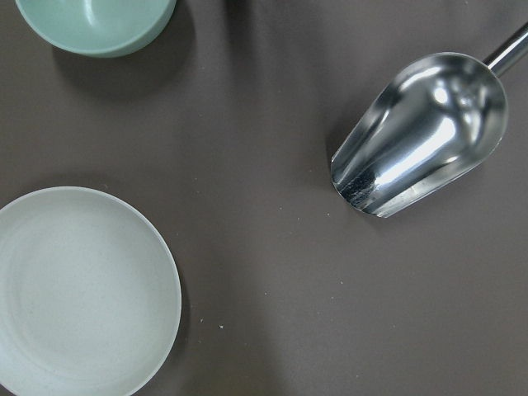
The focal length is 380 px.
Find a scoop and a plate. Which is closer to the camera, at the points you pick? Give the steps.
Scoop: pixel (437, 121), depth ≈ 31.8 cm
Plate: pixel (91, 293), depth ≈ 35.6 cm
Depths: 31.8 < 35.6
Answer: scoop
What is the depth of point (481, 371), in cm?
34.2
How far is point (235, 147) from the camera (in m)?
0.35
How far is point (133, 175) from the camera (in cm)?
35.6
